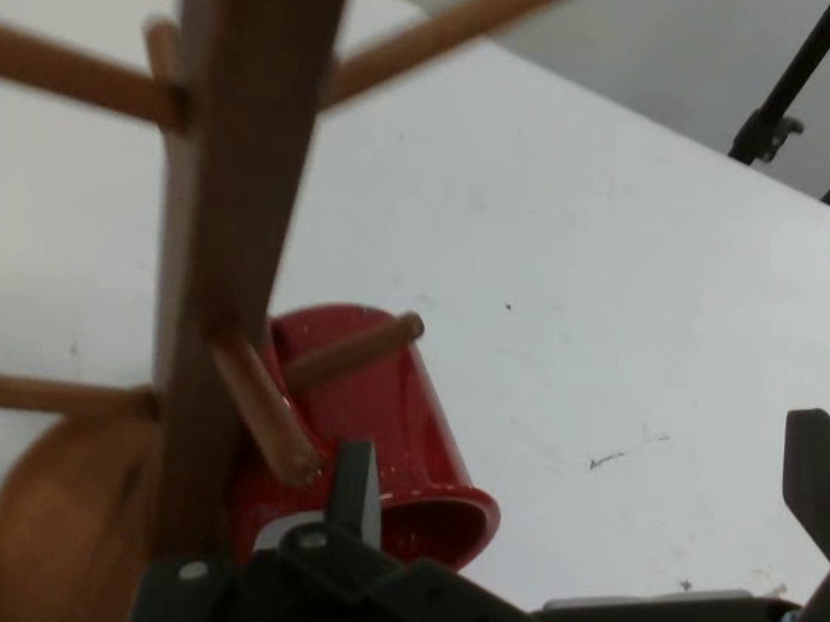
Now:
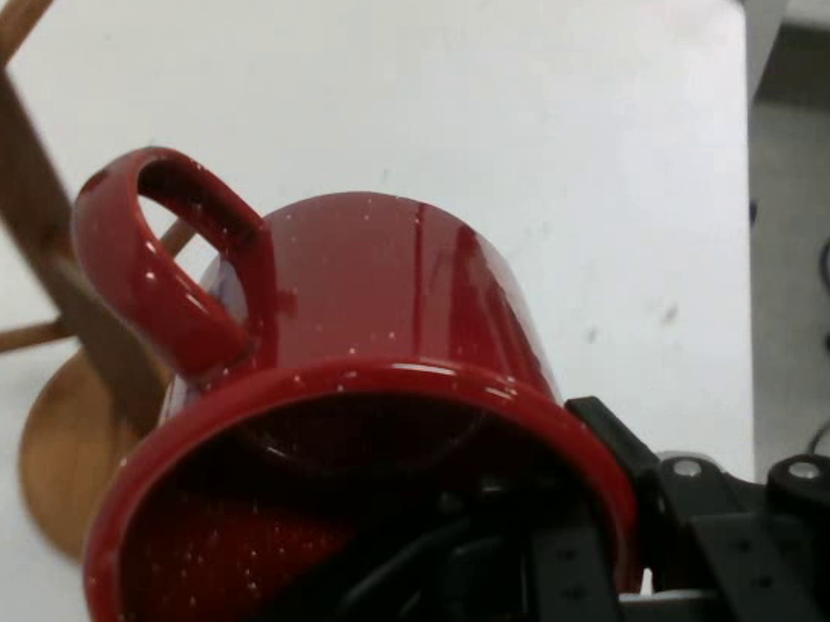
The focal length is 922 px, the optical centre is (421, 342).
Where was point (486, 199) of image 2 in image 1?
[605, 382]
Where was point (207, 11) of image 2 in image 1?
hidden
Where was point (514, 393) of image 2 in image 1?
moved
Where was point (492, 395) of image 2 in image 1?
moved
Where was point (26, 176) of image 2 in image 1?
[242, 258]
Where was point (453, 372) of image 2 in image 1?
moved
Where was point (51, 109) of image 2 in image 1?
hidden
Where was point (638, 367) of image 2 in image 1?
out of view
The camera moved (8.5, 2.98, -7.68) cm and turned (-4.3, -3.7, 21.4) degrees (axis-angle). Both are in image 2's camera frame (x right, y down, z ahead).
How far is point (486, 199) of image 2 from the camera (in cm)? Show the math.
Match in image 1: (605, 382)
Lens distortion: small
Without the rotation = (605, 382) rotated by (4.3, 3.7, -21.4) degrees = (656, 232)
Shift in x = 656 - 486 = 170 px
Pixels from centre = 656 - 421 = 235 px
Depth = (focal length * move right - pixels from centre * move ahead) / shift = (922 * 8.5 - 235 * (-7.68)) / 170 = (7837 - (-1804.8)) / 170 = 9641.8 / 170 = 56.7 cm
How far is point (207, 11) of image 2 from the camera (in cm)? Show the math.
Match in image 1: hidden, so can't triangulate
Depth: about 66.1 cm
